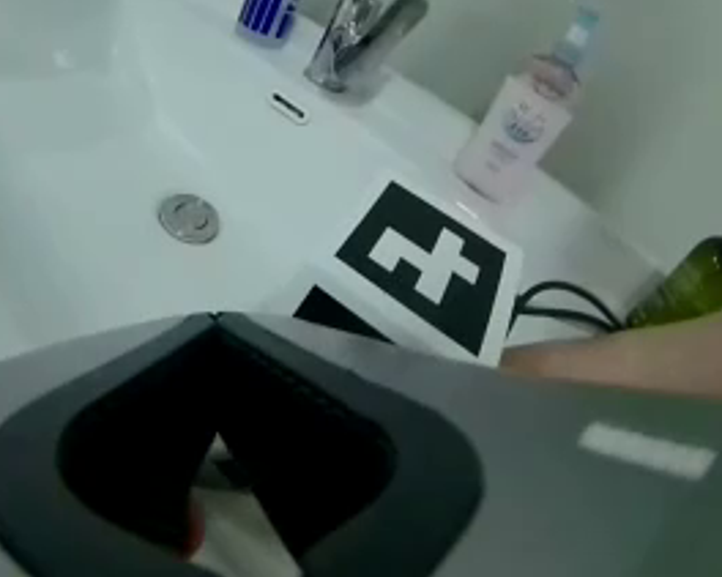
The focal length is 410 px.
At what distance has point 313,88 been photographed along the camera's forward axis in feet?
1.264

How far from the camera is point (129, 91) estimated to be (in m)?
0.409

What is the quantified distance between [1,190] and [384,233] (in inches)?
12.75

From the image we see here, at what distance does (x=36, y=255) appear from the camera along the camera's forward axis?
259 mm

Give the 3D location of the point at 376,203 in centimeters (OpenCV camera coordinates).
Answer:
(0.6, -3.0, 15.2)

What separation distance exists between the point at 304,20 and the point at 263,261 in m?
0.303

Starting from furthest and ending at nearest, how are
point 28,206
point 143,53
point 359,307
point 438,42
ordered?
point 438,42, point 143,53, point 28,206, point 359,307

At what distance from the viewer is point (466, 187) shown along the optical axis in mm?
410

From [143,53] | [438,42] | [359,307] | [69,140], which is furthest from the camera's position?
[438,42]

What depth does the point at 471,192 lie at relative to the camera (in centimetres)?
40.7

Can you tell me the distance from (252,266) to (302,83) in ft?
0.632

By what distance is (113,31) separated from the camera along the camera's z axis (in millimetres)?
379

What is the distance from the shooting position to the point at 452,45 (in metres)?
0.555

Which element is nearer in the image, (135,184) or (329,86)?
(135,184)

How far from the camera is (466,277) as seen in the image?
14.8 centimetres

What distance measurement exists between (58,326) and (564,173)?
647 mm

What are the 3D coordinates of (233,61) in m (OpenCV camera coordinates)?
(-0.126, -0.235, 0.376)

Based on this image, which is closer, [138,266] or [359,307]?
[359,307]

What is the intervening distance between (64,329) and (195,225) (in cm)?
16.9

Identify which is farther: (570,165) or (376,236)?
(570,165)

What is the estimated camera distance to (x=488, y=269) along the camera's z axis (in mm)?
154

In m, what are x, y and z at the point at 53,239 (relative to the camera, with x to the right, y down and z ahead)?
(-0.240, -0.022, 0.275)

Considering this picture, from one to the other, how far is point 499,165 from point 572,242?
0.123 metres
